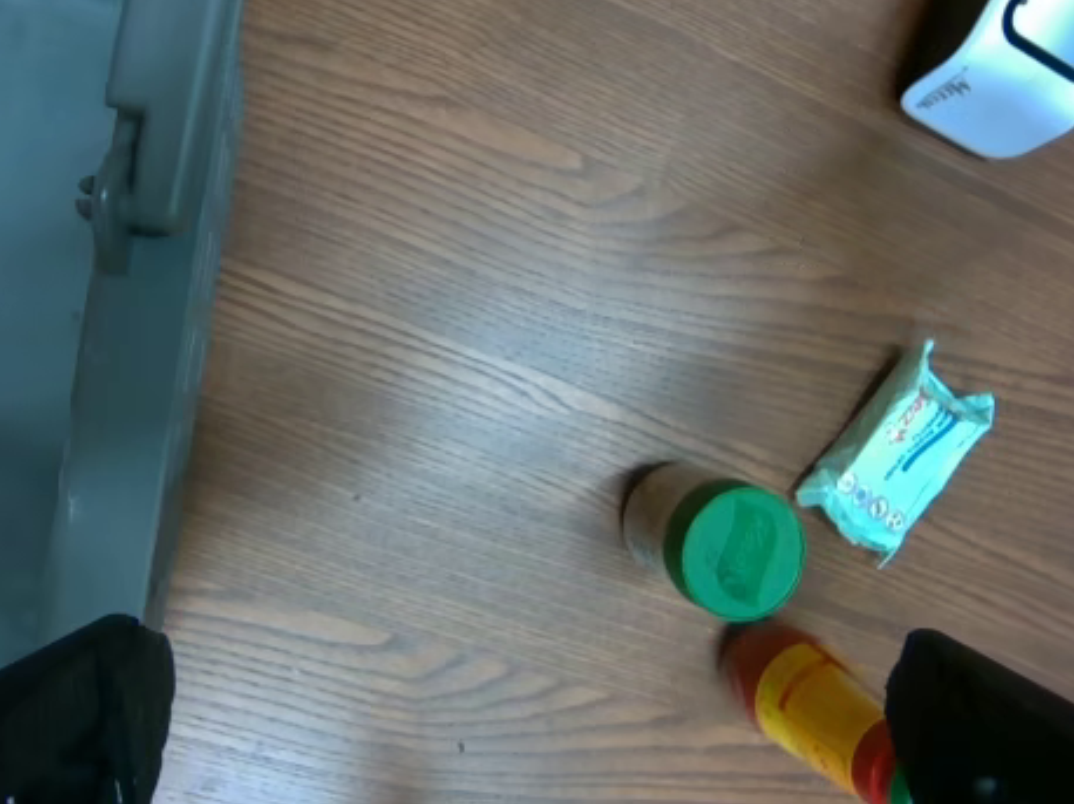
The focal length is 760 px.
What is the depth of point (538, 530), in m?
0.43
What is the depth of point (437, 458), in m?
0.42
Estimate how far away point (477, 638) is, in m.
0.43
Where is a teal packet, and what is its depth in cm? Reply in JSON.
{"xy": [882, 472], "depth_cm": 44.2}
